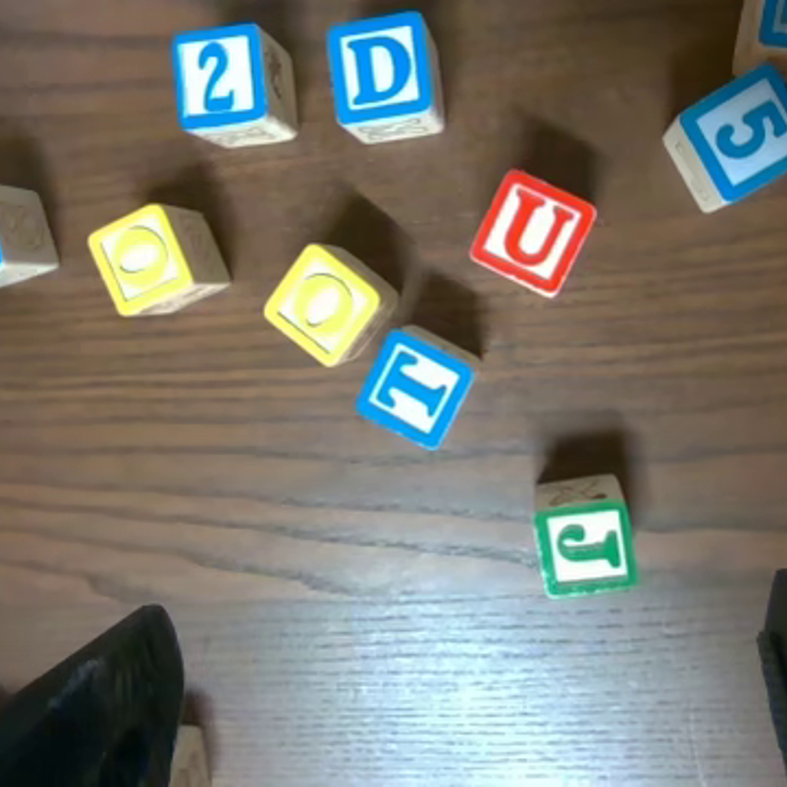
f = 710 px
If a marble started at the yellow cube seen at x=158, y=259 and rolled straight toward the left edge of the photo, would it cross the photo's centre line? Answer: no
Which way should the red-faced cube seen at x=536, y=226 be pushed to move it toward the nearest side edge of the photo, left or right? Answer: right
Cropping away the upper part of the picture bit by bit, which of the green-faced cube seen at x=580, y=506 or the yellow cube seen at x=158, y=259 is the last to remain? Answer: the green-faced cube
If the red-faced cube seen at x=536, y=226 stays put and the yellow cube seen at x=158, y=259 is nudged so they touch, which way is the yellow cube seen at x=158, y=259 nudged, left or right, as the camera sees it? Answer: right
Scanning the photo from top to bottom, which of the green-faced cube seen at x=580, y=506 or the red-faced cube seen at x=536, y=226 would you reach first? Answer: the red-faced cube
